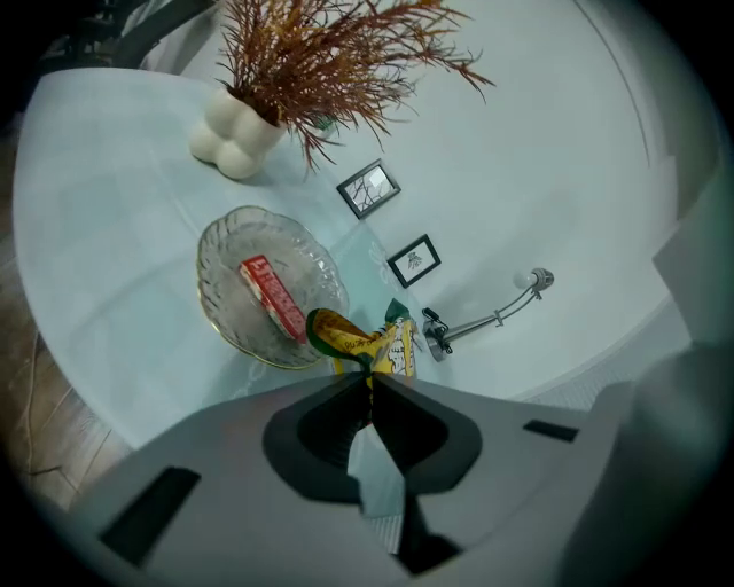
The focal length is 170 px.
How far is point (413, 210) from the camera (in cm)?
50.0
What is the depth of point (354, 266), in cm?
33.0
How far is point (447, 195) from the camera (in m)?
0.461
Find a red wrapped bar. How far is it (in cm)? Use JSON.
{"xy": [272, 302], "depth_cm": 13.5}
